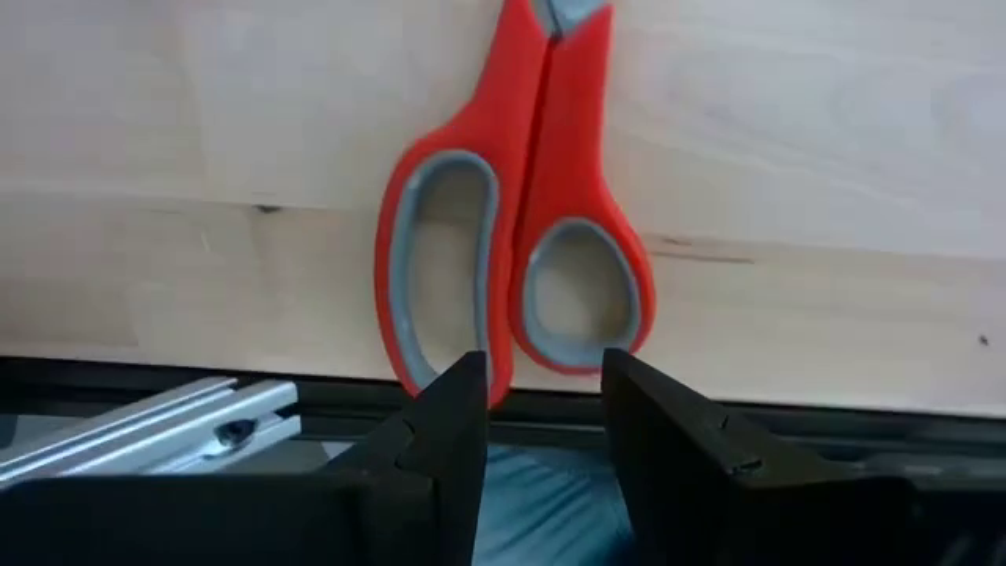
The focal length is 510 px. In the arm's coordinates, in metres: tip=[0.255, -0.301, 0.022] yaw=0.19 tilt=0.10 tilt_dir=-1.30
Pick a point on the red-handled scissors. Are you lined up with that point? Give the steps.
Red-handled scissors: at (511, 236)
Going straight down, the gripper lands at: (541, 296)
Gap right in the image: about -0.008 m
Gap up in the image: about 0.020 m
Image right, in the arm's axes = (cos(yaw), sin(yaw)) = (cos(0.19), sin(0.19)) = (0.982, 0.189)
Image up, in the arm's axes = (-sin(yaw), cos(yaw)) = (-0.189, 0.982)
Move = gap right * image right + gap up * image up = -0.008 * (0.982, 0.189) + 0.020 * (-0.189, 0.982) = (-0.012, 0.018) m
New position = tip + move = (0.255, -0.301) + (-0.012, 0.018) = (0.243, -0.283) m
Length of the move = sqrt((-0.012)^2 + 0.018^2) = 0.022 m
Lined up (within 0.02 m)? 0.022 >= 0.02, so no
